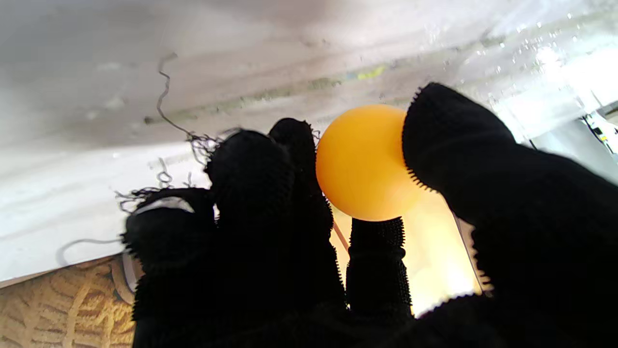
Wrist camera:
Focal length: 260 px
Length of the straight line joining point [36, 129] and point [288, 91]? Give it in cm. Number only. 9.8
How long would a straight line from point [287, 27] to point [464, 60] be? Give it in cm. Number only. 11.9
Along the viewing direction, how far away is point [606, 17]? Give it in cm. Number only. 16.0
